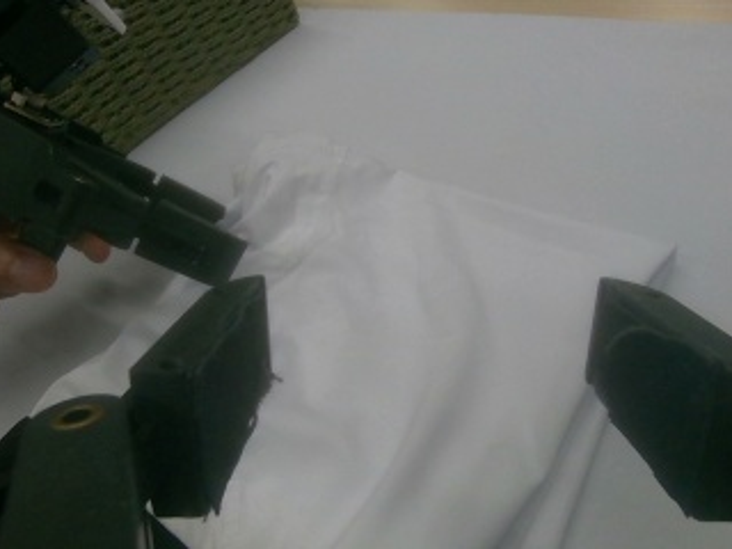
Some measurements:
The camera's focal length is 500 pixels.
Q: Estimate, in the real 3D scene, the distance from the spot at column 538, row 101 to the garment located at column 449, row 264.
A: approx. 14.9 centimetres
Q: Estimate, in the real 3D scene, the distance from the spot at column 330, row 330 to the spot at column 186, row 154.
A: approx. 21.1 centimetres
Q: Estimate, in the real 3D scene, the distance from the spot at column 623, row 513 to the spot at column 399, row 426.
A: approx. 8.1 centimetres
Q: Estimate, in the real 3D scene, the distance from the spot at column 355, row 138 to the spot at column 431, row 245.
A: approx. 11.8 centimetres
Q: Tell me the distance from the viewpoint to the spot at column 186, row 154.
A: approx. 36.7 centimetres
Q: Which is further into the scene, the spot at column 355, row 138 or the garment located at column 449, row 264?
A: the spot at column 355, row 138
